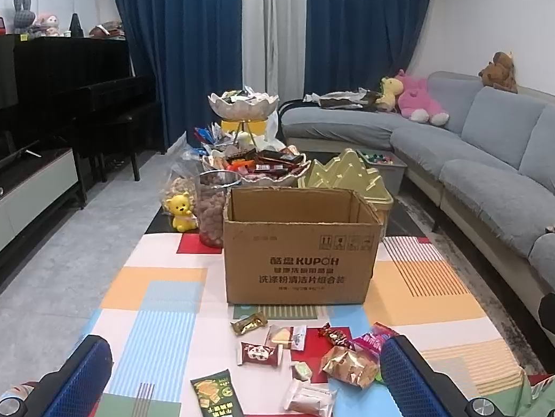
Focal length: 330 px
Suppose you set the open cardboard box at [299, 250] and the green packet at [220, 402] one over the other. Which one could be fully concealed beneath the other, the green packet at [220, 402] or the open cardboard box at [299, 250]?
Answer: the green packet
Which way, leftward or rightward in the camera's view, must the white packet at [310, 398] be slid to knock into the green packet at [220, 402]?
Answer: leftward
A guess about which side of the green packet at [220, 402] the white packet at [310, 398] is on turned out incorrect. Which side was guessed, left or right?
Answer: left
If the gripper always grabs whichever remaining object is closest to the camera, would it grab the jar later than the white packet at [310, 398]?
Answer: yes
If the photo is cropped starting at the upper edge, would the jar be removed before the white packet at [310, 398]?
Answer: yes
